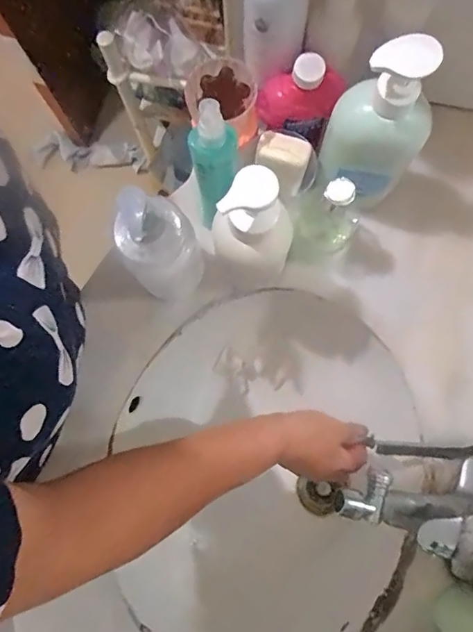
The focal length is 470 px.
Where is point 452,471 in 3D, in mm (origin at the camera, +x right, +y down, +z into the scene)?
(239, 172, 524)

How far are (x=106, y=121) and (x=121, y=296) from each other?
1.032 m

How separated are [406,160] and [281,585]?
528mm

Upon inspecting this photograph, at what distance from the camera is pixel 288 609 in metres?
0.585

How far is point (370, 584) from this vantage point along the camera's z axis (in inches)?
23.85

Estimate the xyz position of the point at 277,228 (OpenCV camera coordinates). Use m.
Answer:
(0.038, -0.080, 0.434)

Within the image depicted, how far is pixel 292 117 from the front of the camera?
1.580 ft

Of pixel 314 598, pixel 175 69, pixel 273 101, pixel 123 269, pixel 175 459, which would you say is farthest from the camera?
pixel 175 69

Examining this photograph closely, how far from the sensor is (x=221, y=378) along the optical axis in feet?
2.082

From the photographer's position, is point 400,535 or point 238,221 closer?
point 238,221

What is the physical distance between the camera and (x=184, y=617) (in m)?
0.547

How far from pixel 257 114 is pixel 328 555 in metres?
0.558

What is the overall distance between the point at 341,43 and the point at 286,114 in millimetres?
83

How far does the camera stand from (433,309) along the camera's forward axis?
550 mm

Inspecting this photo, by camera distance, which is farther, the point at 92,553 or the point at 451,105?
the point at 451,105

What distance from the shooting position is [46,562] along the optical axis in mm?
298

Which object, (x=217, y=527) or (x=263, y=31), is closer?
(x=263, y=31)

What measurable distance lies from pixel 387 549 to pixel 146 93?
1.094 meters

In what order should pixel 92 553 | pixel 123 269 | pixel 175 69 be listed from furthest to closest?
pixel 175 69
pixel 123 269
pixel 92 553

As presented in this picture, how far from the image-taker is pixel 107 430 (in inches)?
20.46

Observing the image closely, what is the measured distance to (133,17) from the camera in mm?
979

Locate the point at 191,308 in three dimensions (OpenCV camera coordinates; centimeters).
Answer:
(-5.3, -0.9, 55.2)

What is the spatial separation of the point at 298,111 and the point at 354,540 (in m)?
0.547
